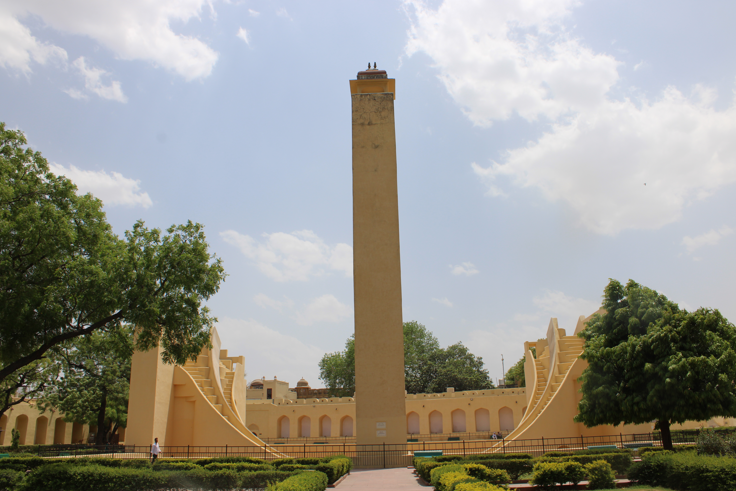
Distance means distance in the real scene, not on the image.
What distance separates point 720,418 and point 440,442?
15006 millimetres

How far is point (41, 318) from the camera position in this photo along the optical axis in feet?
43.0

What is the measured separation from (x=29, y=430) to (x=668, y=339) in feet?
125

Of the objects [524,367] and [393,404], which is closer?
[393,404]

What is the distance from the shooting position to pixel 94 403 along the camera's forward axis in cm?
2776

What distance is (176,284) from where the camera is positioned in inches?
543

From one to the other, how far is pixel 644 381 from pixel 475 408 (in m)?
16.7

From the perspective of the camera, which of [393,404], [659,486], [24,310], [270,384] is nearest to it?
[659,486]

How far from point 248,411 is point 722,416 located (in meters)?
25.9

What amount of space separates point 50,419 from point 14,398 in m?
3.77

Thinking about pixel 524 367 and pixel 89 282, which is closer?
pixel 89 282

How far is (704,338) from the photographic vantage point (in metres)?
13.9

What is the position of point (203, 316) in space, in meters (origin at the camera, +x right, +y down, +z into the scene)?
(-4.67, 2.01, 14.62)

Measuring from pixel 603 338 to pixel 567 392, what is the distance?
4691 millimetres

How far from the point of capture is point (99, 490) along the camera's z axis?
34.6 feet

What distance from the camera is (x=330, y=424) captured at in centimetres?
3194

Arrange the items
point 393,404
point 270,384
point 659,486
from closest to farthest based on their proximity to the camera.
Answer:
point 659,486 < point 393,404 < point 270,384

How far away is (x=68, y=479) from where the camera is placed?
10.6 meters

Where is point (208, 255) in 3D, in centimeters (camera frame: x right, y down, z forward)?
(-447, 28, 1448)

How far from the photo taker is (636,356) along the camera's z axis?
14532 mm

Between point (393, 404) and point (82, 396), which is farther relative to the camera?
point (82, 396)

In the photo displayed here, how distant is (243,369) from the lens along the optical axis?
1006 inches

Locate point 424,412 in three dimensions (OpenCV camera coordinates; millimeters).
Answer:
(3337, 9886, 30641)
